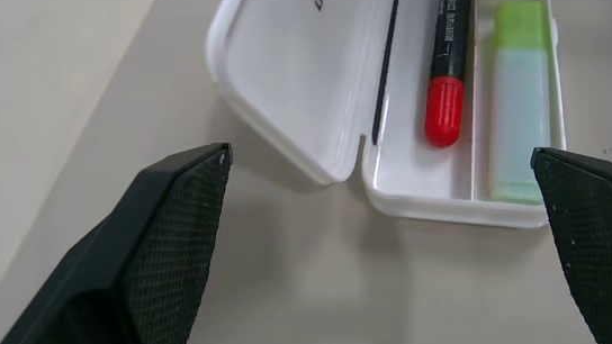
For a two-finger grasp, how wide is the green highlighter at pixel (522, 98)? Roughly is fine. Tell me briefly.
To fit around the green highlighter at pixel (522, 98), the fingers should spread 1in.
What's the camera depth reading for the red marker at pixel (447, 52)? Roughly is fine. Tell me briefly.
From the viewpoint of this photo, the red marker at pixel (447, 52) is 8in away.
